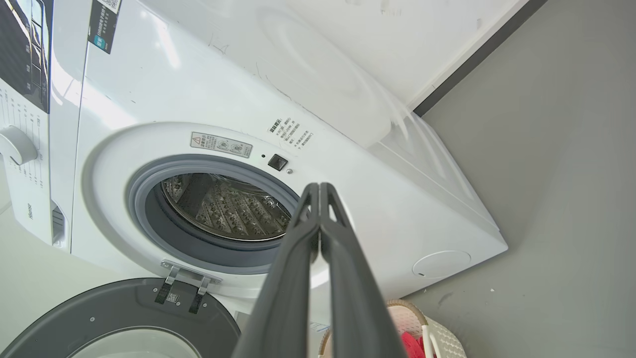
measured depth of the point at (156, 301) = 51 centimetres.
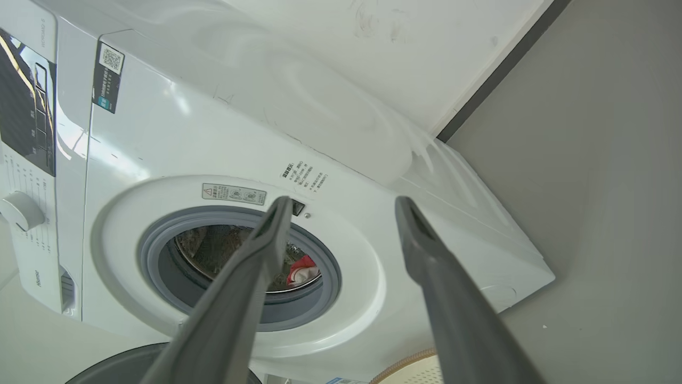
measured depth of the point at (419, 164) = 48 centimetres.
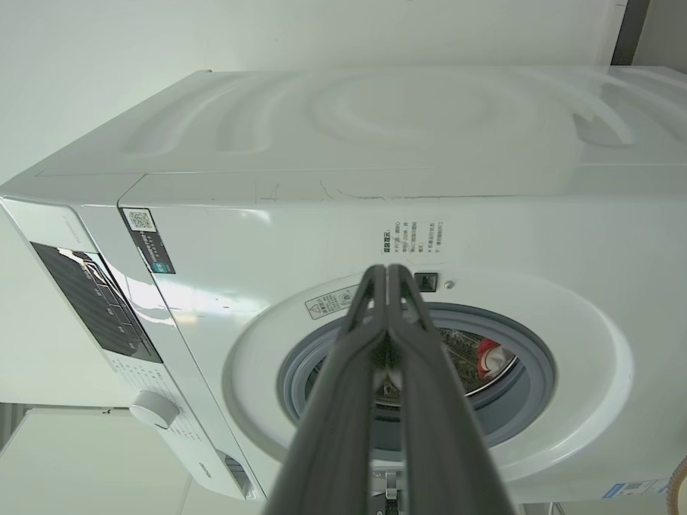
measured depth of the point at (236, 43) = 75 centimetres.
